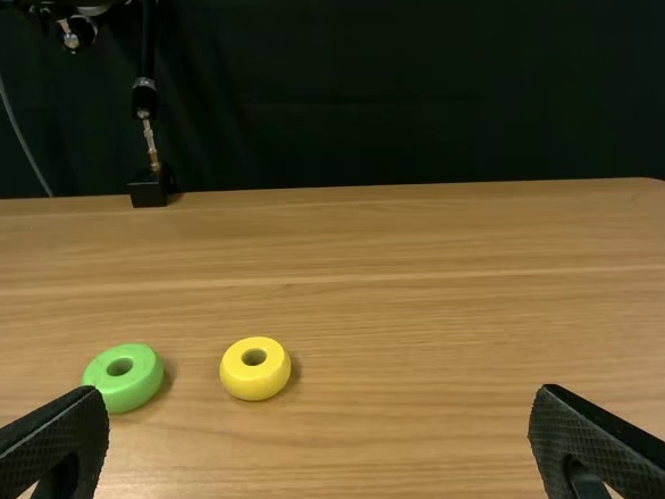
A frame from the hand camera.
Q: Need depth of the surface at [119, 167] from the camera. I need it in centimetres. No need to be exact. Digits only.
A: 71
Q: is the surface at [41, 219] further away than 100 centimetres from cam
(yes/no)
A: no
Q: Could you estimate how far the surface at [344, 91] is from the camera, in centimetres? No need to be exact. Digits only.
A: 67
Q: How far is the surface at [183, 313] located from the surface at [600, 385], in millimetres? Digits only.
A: 326
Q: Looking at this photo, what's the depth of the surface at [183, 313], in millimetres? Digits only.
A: 382
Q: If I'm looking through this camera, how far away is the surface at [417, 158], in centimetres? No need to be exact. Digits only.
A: 73
